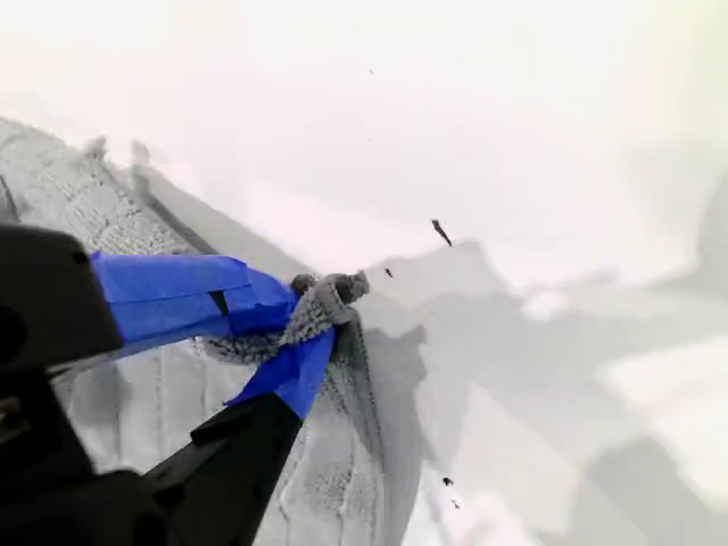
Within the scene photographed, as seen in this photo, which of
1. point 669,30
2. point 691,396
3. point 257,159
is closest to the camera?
point 669,30

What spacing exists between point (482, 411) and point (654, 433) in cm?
4.9

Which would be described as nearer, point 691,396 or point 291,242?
point 691,396

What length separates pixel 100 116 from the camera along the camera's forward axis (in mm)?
186

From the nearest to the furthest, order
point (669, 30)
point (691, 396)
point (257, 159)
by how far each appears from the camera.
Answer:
point (669, 30) < point (691, 396) < point (257, 159)

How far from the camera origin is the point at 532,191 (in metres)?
0.136

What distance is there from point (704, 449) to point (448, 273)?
0.086 metres

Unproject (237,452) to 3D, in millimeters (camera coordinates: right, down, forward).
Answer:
(-22, 31, 88)

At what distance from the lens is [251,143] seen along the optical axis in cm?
16.4

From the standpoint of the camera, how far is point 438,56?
131mm

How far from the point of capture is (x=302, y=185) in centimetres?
16.3

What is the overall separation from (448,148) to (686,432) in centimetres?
10.3

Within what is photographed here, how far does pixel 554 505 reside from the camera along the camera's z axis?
16.9 centimetres

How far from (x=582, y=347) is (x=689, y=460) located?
0.144 ft

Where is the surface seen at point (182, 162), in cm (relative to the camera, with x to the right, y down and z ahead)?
(-6.5, -3.9, 18.1)

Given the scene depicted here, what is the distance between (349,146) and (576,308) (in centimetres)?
7.9

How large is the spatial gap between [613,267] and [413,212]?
0.056 m

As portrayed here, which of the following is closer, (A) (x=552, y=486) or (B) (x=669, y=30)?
(B) (x=669, y=30)

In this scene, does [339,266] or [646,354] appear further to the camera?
[339,266]

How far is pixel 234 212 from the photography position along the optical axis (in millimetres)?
179

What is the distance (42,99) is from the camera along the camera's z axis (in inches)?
7.76

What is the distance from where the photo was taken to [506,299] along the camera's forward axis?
0.495 ft

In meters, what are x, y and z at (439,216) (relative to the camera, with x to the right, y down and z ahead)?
(0.021, -0.016, 0.149)
